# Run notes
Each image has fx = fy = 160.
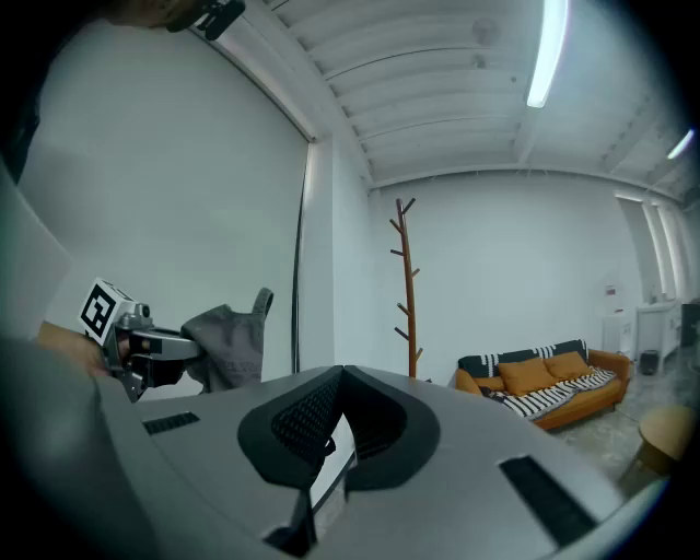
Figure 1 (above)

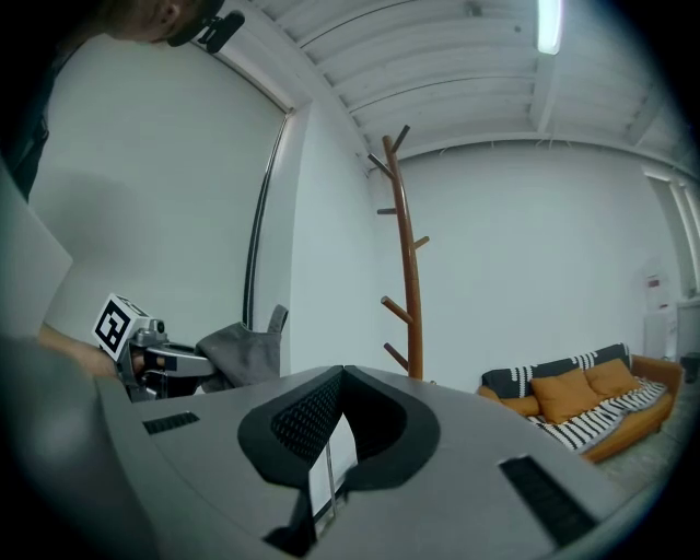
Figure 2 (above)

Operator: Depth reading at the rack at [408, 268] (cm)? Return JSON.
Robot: {"estimate_cm": 35.2}
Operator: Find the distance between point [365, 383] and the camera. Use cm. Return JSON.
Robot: {"estimate_cm": 8.2}
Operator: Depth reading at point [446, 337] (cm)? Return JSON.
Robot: {"estimate_cm": 113.6}
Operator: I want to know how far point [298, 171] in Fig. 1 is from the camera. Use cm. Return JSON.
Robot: {"estimate_cm": 101.0}
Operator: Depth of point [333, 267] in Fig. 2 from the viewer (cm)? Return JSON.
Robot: {"estimate_cm": 79.6}
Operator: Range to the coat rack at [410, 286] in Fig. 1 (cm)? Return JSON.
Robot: {"estimate_cm": 69.3}
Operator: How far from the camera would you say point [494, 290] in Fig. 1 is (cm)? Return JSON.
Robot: {"estimate_cm": 130.0}
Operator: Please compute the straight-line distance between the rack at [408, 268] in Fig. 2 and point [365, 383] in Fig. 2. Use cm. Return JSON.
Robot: {"estimate_cm": 30.6}
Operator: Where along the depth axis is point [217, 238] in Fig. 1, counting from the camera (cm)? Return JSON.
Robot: {"estimate_cm": 55.4}
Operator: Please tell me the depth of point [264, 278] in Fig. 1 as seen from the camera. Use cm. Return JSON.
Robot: {"estimate_cm": 76.2}
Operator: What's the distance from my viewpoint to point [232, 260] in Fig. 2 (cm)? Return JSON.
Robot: {"estimate_cm": 58.6}
